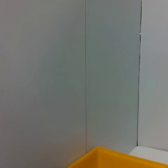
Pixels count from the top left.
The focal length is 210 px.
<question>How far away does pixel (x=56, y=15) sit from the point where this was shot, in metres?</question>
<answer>~0.40m.</answer>
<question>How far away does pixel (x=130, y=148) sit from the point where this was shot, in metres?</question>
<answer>~0.84m.</answer>
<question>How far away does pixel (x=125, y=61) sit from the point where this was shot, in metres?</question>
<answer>~0.72m.</answer>
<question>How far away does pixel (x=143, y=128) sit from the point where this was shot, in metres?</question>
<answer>~0.88m.</answer>
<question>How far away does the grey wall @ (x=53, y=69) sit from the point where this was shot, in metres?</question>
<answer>~0.41m.</answer>
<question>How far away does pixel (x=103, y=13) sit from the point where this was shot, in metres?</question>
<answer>~0.56m.</answer>
